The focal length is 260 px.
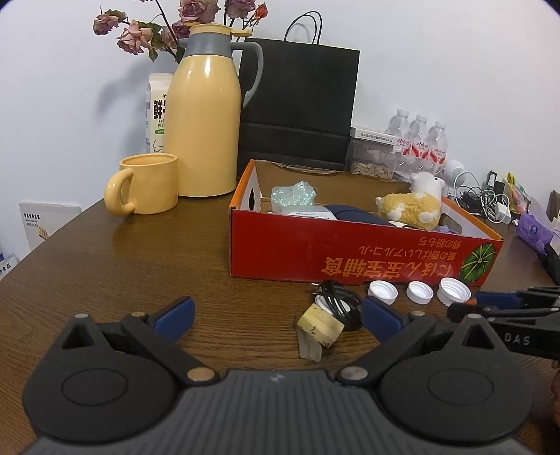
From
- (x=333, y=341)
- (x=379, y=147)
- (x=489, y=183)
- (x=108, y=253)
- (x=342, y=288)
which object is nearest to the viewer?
(x=333, y=341)

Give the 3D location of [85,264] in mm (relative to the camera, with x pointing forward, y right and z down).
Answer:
(232, -215, 34)

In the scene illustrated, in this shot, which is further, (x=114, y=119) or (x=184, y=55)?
(x=114, y=119)

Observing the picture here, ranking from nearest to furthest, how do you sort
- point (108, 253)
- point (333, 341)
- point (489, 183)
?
point (333, 341)
point (108, 253)
point (489, 183)

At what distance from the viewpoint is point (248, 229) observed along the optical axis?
0.222 meters

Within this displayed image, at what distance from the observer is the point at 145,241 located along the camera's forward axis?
29.2cm

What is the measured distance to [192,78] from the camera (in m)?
0.352

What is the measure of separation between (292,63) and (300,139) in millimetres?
175

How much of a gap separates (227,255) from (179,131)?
0.783ft

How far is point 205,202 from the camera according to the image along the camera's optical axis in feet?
1.381

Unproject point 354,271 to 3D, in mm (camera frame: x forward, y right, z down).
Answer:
(245, 74, 36)

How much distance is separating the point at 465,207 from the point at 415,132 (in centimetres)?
27.5

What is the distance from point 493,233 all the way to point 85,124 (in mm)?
1005

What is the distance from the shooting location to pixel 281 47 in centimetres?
45.8

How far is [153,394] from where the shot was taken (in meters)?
0.047

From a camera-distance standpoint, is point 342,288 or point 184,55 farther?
point 184,55

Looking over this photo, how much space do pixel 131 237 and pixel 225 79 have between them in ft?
0.947

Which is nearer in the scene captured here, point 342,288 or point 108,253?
point 342,288

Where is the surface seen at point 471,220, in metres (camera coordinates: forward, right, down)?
(0.304, 0.282, -0.019)

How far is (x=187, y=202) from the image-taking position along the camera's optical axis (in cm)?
41.6

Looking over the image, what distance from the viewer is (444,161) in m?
0.612

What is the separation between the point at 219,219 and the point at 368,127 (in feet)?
1.605

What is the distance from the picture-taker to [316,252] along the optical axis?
0.767 ft
